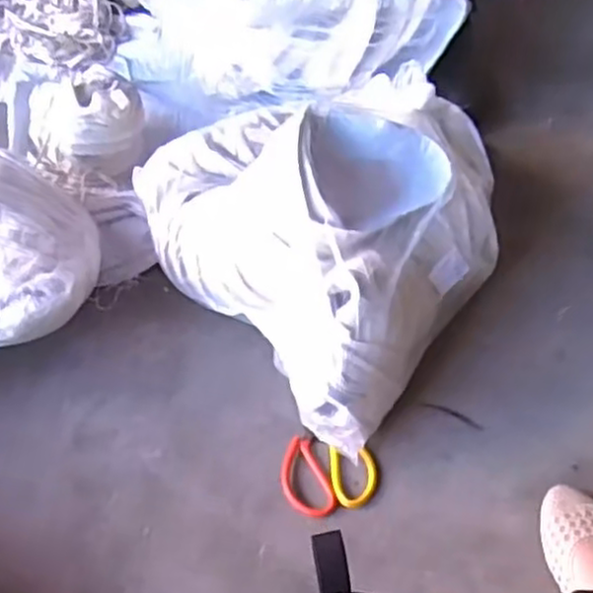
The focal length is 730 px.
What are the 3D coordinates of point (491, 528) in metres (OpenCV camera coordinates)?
(0.214, 0.254, 0.786)

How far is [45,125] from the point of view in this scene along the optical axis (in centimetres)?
119.7

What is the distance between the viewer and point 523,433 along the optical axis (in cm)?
86.1

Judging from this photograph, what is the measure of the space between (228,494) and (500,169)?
65.8cm

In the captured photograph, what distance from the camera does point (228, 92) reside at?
1260 millimetres

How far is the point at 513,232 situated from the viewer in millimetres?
1057

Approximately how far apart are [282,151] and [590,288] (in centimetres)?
46.3

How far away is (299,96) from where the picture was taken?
1225 millimetres

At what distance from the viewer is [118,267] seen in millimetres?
1073

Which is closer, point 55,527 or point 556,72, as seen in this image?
point 55,527

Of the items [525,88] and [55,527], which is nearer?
[55,527]

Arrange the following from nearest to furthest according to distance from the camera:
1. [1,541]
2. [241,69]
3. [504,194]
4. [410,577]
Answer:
[410,577], [1,541], [504,194], [241,69]

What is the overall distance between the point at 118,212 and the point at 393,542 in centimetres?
67.6

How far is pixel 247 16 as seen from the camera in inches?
46.84

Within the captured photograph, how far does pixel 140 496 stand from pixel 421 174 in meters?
0.508

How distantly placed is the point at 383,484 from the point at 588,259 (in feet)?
1.480

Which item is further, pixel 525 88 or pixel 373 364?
pixel 525 88

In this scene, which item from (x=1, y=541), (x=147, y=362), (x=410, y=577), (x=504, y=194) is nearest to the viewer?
(x=410, y=577)

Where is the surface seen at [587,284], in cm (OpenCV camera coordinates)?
(39.7, -1.6, 98.6)

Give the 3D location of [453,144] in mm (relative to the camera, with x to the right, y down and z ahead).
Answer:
(204, -197, 945)

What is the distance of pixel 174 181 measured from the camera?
1.005 meters

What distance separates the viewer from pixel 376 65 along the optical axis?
3.863 ft

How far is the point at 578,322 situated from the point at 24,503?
2.393 ft
